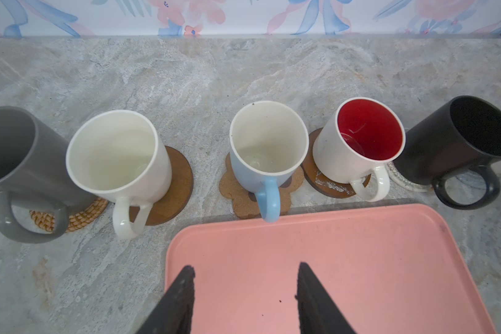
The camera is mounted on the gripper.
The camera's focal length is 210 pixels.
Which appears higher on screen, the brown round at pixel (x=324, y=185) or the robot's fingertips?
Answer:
In the photo, the brown round at pixel (x=324, y=185) appears higher than the robot's fingertips.
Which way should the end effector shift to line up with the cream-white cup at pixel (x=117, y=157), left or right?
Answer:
Confirmed: left.
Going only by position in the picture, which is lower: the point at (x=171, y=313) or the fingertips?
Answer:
In the picture, the point at (x=171, y=313) appears lower than the fingertips.
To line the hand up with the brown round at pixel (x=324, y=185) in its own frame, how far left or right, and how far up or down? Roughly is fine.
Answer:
You'd move 12 centimetres to the right and 8 centimetres down.
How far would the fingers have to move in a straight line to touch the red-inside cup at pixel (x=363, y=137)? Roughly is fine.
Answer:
It measures 27 centimetres.
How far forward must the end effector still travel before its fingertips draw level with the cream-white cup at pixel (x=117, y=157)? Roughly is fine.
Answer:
About 16 centimetres along the axis.
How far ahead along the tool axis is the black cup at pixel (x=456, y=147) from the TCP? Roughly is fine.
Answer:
The black cup at pixel (x=456, y=147): 16 centimetres.
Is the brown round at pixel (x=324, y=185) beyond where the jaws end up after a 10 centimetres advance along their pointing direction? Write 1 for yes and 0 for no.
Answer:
1
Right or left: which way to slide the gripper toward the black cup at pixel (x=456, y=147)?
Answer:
Hmm, right.
